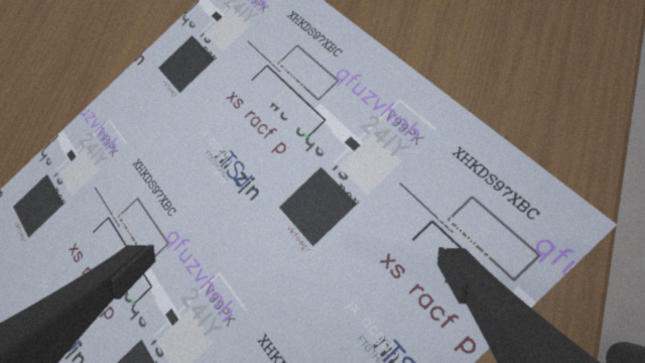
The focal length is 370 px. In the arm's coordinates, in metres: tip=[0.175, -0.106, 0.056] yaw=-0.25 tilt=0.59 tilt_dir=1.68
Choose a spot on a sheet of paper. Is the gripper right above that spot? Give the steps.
Sheet of paper: at (283, 201)
Going straight down, the gripper lands at: (329, 263)
Gap right in the picture ~ -0.020 m
Gap up in the picture ~ 0.026 m
Picture right, in the arm's axes = (cos(yaw), sin(yaw)) = (cos(-0.25), sin(-0.25)) = (0.969, -0.247)
Picture up, in the arm's axes = (-sin(yaw), cos(yaw)) = (0.247, 0.969)
Move = gap right * picture right + gap up * picture up = -0.020 * (0.969, -0.247) + 0.026 * (0.247, 0.969) = (-0.013, 0.030) m
Goal = tip + move = (0.175, -0.106) + (-0.013, 0.030) = (0.162, -0.076) m
Length of the move = sqrt((-0.013)**2 + 0.030**2) = 0.033 m
Lined up (within 0.02 m)? 0.033 >= 0.02, so no
